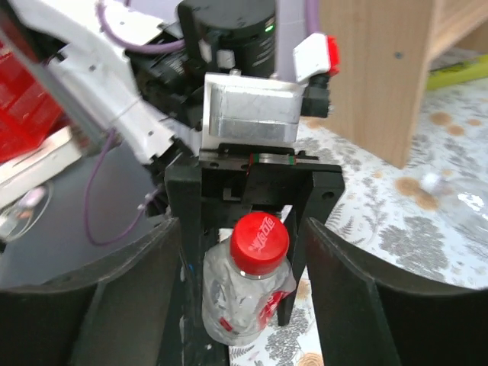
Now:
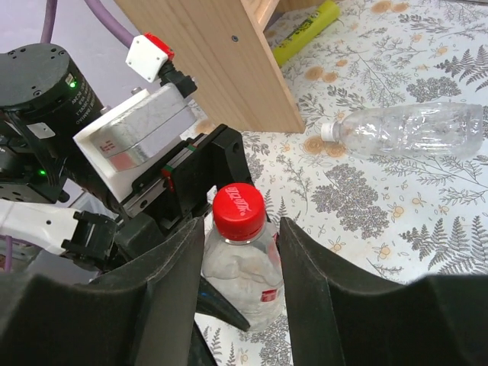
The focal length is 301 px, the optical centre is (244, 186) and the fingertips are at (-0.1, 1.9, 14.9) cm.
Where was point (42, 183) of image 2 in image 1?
[193, 107]
